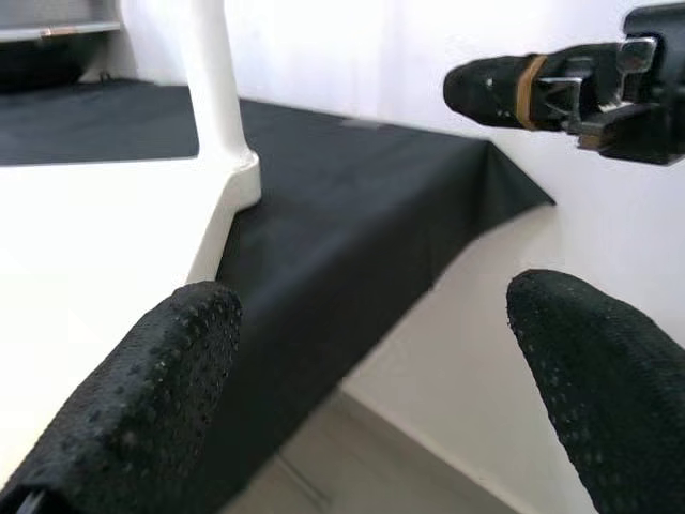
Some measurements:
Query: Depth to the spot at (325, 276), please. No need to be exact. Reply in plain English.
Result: 33 centimetres, roughly.
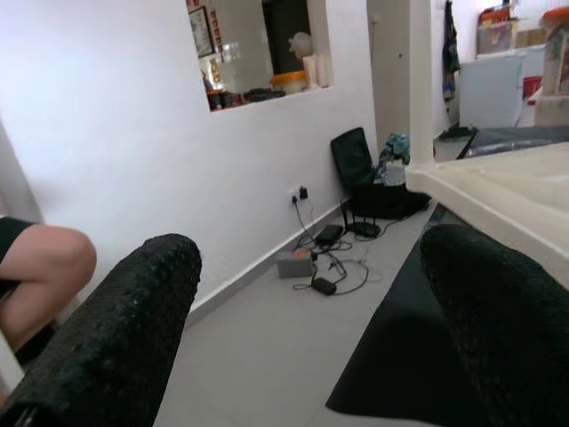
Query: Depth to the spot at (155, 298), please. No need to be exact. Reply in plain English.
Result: 7 centimetres, roughly.
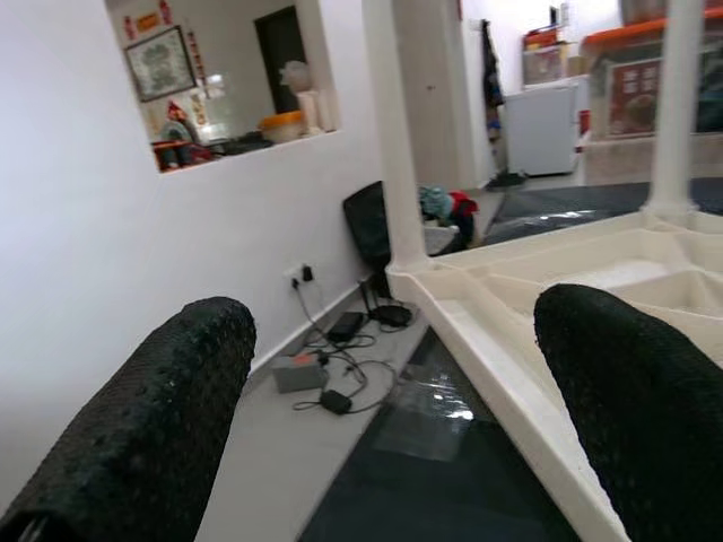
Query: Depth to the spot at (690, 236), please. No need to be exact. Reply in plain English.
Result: 48 centimetres, roughly.
